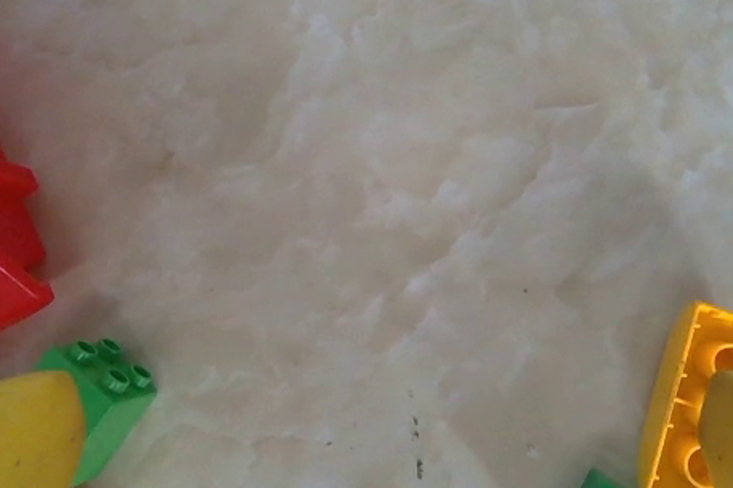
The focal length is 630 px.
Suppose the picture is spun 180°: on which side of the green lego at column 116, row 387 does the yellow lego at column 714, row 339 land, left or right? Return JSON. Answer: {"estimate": "left"}
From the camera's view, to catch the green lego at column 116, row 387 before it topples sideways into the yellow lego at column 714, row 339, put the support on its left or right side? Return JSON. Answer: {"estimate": "right"}
